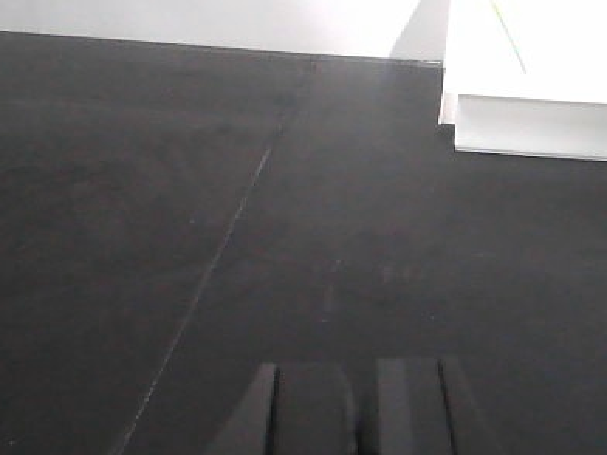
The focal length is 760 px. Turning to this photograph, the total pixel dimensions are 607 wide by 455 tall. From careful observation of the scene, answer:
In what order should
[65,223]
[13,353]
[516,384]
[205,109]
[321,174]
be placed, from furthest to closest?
1. [205,109]
2. [321,174]
3. [65,223]
4. [13,353]
5. [516,384]

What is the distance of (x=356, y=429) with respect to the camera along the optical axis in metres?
0.096

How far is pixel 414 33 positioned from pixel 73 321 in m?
0.469

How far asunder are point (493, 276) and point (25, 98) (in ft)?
1.382

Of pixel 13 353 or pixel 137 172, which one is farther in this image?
pixel 137 172

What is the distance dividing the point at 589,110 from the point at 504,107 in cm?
5.8

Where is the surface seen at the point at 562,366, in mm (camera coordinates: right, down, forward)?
(124, 66, 359)

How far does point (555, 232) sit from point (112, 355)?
0.879 feet

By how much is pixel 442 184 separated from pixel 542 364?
0.183 m

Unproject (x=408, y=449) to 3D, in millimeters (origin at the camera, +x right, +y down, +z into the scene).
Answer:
(12, 26, 89)

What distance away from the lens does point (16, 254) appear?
445mm

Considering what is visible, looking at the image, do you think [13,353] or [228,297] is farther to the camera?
[228,297]

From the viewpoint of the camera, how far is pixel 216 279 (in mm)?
422

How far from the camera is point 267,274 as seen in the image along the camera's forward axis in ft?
1.399

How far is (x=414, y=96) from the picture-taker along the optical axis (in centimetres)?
65.5

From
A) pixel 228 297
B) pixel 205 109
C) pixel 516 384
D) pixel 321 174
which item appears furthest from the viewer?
pixel 205 109

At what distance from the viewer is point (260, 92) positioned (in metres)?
0.663

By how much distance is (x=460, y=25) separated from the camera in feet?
1.753

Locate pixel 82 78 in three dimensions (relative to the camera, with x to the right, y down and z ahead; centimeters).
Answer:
(-19.2, -13.1, 68.5)

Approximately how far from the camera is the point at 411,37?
0.735 m

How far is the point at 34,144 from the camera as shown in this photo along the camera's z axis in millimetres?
568

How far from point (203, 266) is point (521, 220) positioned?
7.86 inches
